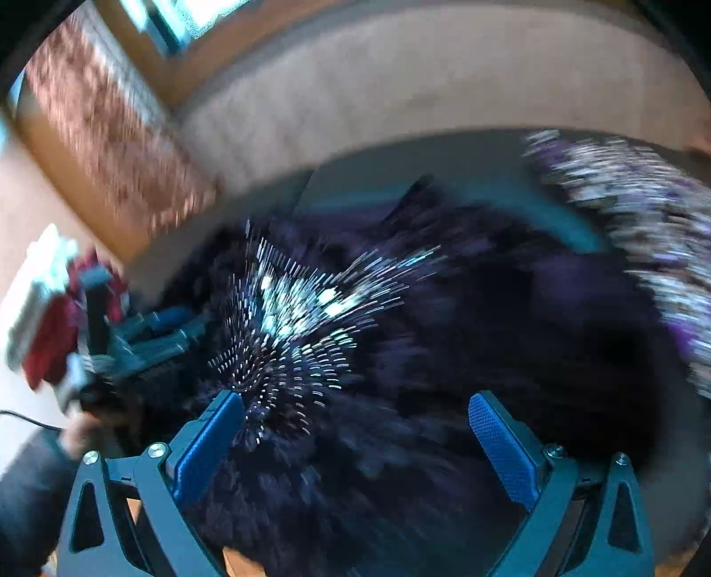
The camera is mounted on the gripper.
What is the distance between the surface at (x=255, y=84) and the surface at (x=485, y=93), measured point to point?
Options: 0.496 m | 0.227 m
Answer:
0.496 m
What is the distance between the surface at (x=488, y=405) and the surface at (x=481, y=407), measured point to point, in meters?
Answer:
0.005 m.
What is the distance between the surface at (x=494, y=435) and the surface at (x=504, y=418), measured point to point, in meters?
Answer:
0.007 m.
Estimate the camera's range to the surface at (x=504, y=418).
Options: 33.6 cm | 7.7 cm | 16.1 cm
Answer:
7.7 cm
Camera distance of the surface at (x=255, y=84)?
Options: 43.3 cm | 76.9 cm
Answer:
43.3 cm
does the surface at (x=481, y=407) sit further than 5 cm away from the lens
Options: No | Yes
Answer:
Yes
